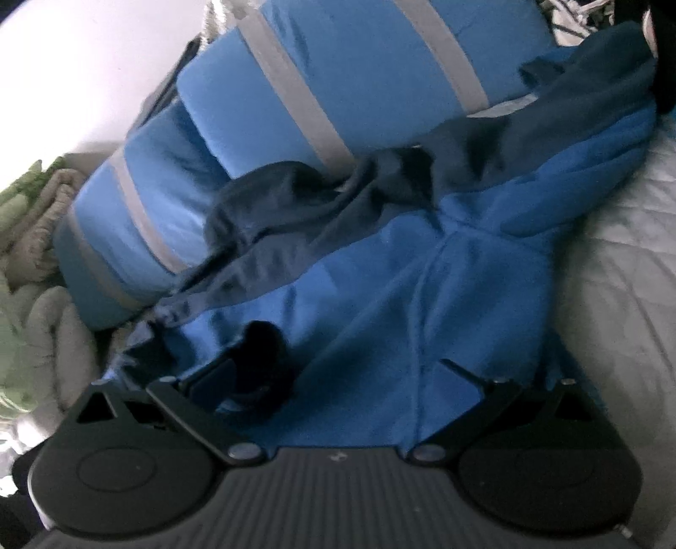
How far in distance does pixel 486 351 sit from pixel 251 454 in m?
0.143

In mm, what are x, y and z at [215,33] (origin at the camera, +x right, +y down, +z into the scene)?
(-226, -465, 401)

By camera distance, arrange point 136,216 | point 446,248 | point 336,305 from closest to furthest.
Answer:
1. point 446,248
2. point 336,305
3. point 136,216

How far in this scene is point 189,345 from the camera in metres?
0.383

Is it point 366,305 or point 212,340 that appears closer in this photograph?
point 366,305

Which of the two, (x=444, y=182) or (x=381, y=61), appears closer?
(x=444, y=182)

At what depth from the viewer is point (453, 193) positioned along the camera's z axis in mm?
265

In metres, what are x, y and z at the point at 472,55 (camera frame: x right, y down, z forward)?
(0.180, -0.312, 0.308)

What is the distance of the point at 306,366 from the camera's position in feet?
0.785

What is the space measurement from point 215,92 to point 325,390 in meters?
0.458

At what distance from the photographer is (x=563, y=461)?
0.044 meters

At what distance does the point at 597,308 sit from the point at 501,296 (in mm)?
68

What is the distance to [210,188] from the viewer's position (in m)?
0.487

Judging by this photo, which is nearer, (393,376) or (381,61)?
(393,376)

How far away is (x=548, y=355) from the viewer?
13.3 centimetres

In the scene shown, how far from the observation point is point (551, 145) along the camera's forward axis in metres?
0.212

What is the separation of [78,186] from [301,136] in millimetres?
860

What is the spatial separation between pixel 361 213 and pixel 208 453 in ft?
0.913

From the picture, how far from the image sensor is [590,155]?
0.172 meters

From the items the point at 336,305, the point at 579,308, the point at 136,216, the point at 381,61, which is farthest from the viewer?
the point at 136,216

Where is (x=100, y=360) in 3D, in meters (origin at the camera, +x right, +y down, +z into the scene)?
(-0.614, 0.188, 0.620)

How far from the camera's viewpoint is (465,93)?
0.353m

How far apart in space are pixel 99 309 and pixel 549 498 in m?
0.798
